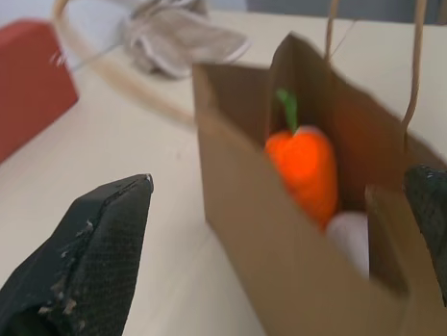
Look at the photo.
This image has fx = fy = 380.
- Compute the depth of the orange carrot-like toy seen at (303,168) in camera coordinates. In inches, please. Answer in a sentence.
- The range from the camera to the orange carrot-like toy seen at (303,168) is 9 inches.
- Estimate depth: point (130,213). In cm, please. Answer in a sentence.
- Point (130,213) is at a depth of 9 centimeters.
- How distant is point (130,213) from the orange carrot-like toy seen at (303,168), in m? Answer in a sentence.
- Measured in 3D, the distance from the orange carrot-like toy seen at (303,168) to point (130,213) is 0.17 meters.
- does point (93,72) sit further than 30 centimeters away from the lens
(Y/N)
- Y
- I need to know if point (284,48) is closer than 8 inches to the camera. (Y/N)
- N
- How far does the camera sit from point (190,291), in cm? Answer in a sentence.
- Along the camera's viewing axis, point (190,291) is 30 centimeters out.
